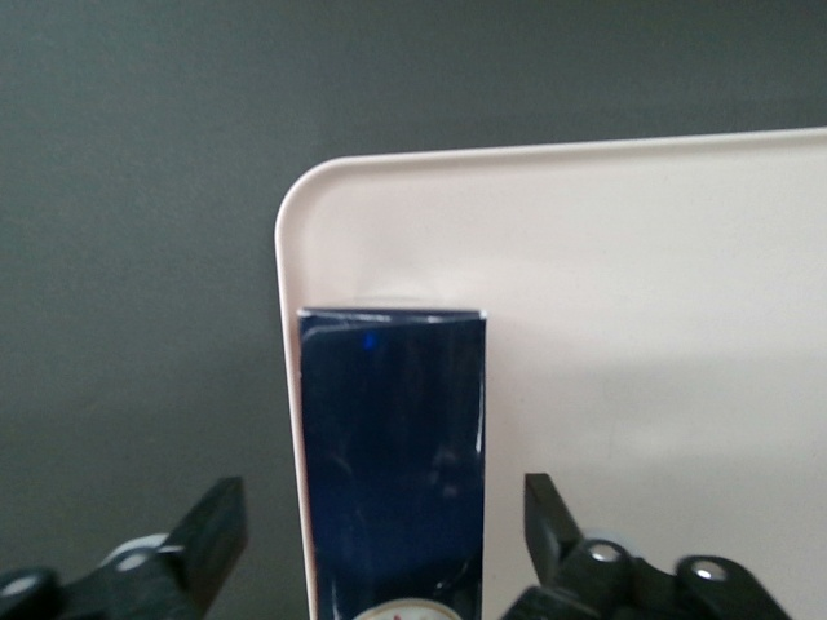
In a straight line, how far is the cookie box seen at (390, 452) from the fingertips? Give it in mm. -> I'd put it at 13 mm.
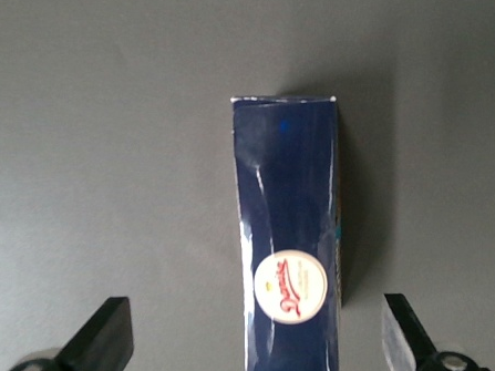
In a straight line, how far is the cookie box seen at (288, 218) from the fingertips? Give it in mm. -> I'd put it at 34 mm.
